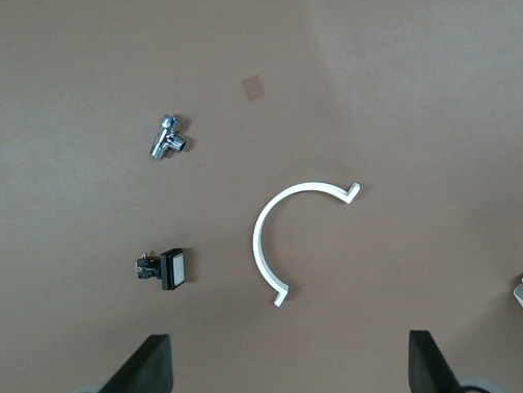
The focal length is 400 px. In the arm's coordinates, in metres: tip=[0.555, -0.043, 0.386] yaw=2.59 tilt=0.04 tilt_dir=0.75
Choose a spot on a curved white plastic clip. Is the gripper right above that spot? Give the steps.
Curved white plastic clip: pixel (331, 189)
Going straight down, the gripper lands at: (313, 199)
Gap right in the picture ≈ 0.025 m
Gap up in the picture ≈ 0.014 m
Picture right, in the arm's axes = (cos(yaw), sin(yaw)) = (cos(2.59), sin(2.59)) = (-0.852, 0.524)
Picture up, in the arm's axes = (-sin(yaw), cos(yaw)) = (-0.524, -0.852)
Move = gap right × picture right + gap up × picture up = 0.025 × (-0.852, 0.524) + 0.014 × (-0.524, -0.852) = (-0.029, 0.001) m
New position = tip + move = (0.555, -0.043) + (-0.029, 0.001) = (0.526, -0.042) m
Distance to move = √((-0.029)² + 0.001²) = 0.029 m
Lined up (within 0.02 m)? 0.029 ≥ 0.02, so no
